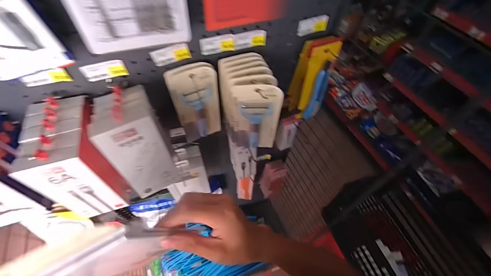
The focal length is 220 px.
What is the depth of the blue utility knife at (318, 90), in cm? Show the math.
Edges: (329, 61), (308, 119)
Actual span parallel to the image plane ≈ 14.7 cm
Apparent span = √((329 - 308)² + (119 - 61)²) = 62 px
Distance = focal length · actual span / apparent span = 220 · 14.7 / 62 = 52.2 cm
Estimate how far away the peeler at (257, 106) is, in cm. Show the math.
Edges: (258, 84), (258, 147)
Actual span parallel to the image plane ≈ 13.0 cm
Apparent span = 147 - 84 = 63 px
Distance = focal length · actual span / apparent span = 220 · 13.0 / 63 = 45.4 cm
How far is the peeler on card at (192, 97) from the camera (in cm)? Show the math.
Edges: (185, 64), (211, 134)
Actual span parallel to the image plane ≈ 15.8 cm
Apparent span = √((211 - 185)² + (134 - 64)²) = 75 px
Distance = focal length · actual span / apparent span = 220 · 15.8 / 75 = 46.3 cm
